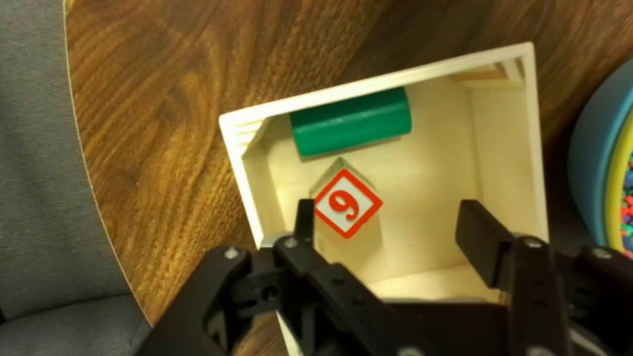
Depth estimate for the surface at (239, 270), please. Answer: 10.7 centimetres
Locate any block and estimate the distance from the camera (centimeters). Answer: (348, 204), 19.5 centimetres
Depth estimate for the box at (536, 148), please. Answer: 16.0 centimetres
